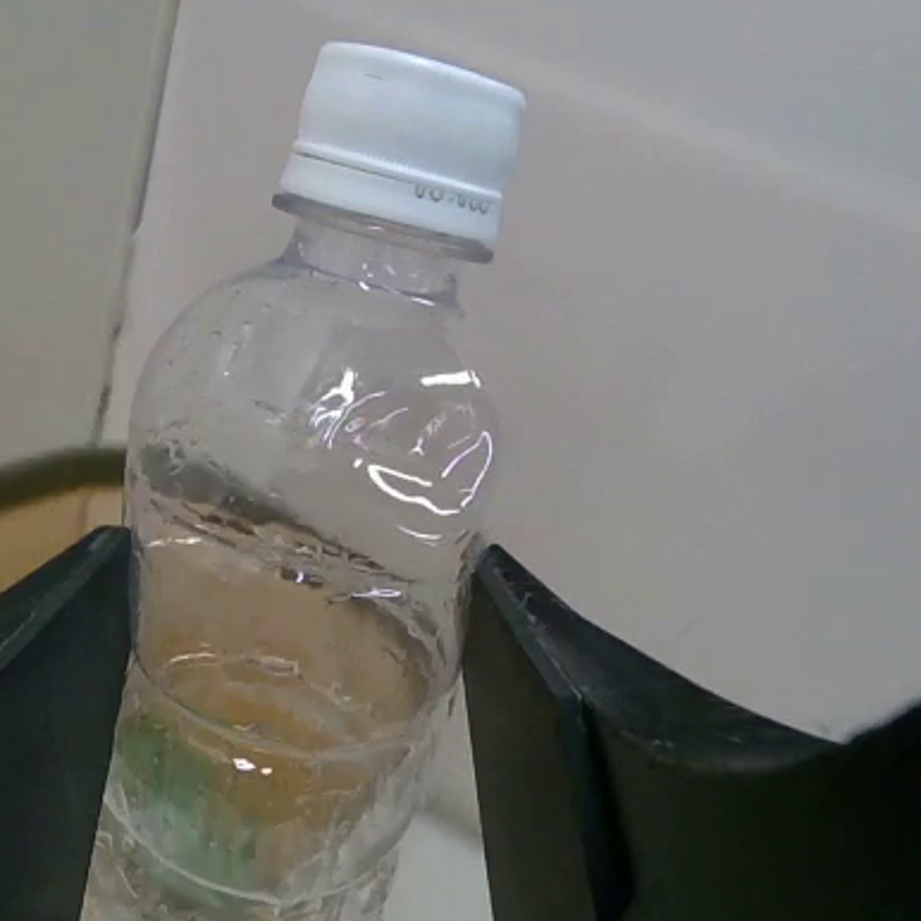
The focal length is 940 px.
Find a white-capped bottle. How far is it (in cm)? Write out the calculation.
Location: (313, 425)
Edges: (133, 523), (470, 559)
Size in pixels = √((470 - 133)² + (559 - 523)²) = 339 px
Actual size ≈ 5.1 cm
Distance from the camera = focal length × actual size / size in pixels = 940 × 5.1 / 339 = 14.1 cm
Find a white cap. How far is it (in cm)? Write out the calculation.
Location: (409, 137)
Edges: (302, 111), (511, 167)
Size in pixels = √((511 - 302)² + (167 - 111)²) = 216 px
Actual size ≈ 2.9 cm
Distance from the camera = focal length × actual size / size in pixels = 940 × 2.9 / 216 = 12.6 cm
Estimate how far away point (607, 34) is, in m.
0.53
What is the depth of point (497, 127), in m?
0.12
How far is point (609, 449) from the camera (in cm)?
60.8
